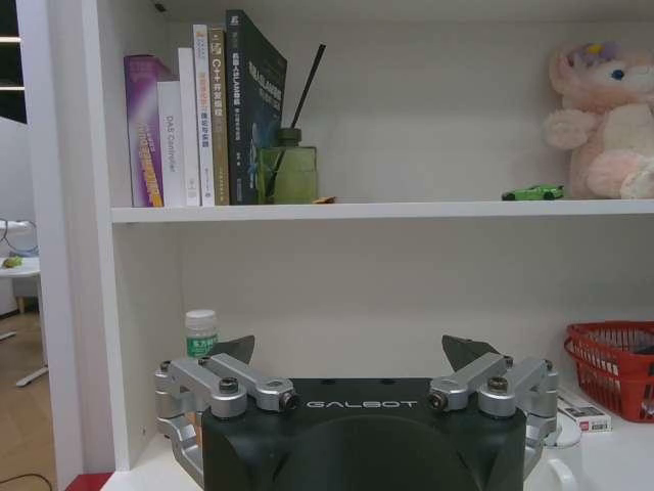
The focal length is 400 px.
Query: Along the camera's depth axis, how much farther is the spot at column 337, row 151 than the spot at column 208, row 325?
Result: 18.9 cm behind.
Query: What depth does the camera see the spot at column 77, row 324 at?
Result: It's about 74.2 cm away.
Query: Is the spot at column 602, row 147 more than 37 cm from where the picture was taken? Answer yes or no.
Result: Yes
